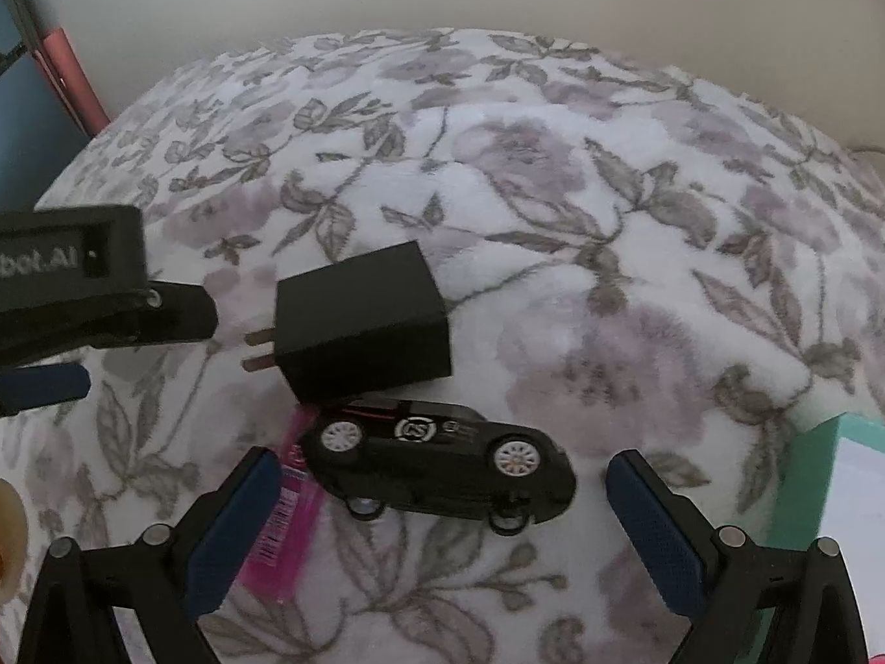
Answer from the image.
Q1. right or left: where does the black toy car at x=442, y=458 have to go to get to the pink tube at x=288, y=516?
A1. Left.

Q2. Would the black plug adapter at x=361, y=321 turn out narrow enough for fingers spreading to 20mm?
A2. No.

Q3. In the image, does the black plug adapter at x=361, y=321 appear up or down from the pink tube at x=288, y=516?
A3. Up.

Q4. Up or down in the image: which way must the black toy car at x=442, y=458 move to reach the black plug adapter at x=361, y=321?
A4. Up.

